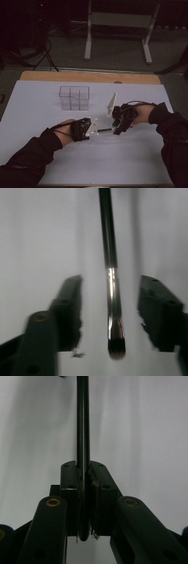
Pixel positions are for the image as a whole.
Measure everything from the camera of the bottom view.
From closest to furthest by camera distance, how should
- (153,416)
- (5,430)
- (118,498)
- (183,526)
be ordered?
(118,498) < (183,526) < (153,416) < (5,430)

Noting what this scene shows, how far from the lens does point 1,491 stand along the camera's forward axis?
0.18 meters

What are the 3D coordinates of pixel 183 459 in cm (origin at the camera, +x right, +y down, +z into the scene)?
(6.8, -0.8, 14.5)

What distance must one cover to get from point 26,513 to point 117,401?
14.3cm

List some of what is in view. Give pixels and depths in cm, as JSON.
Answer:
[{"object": "black handle", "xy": [81, 419], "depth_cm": 8.9}]

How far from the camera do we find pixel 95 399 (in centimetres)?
18.1

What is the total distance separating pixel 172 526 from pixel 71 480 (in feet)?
0.30

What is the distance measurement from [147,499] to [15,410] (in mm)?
185

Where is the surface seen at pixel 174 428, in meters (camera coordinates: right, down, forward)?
(0.065, -0.035, 0.153)

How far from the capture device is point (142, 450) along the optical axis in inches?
6.07

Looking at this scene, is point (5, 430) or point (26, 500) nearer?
point (26, 500)

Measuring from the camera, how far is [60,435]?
0.584ft

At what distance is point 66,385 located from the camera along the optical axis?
196 mm

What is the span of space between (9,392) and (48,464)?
0.433 ft

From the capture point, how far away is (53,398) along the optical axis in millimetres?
195

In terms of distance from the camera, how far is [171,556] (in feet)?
0.17

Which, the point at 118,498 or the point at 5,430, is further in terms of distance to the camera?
the point at 5,430

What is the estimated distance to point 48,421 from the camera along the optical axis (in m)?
0.19
